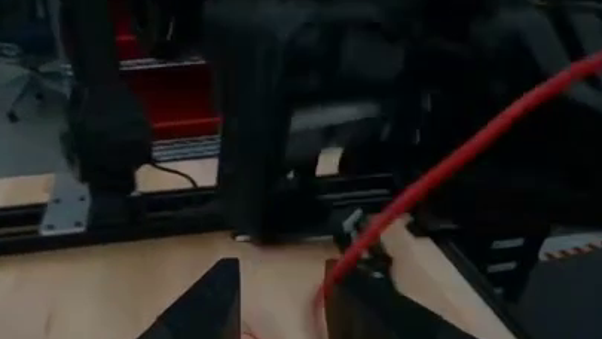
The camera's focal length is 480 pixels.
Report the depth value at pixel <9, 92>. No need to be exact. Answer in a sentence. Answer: The camera is 10 feet from pixel <9, 92>.
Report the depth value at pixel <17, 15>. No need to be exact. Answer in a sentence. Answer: The camera is 9 feet from pixel <17, 15>.
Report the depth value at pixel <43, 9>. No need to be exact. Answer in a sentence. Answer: The camera is 9 feet from pixel <43, 9>.
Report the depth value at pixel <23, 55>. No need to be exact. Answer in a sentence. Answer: The camera is 9 feet from pixel <23, 55>.
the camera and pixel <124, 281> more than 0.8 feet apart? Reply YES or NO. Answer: YES
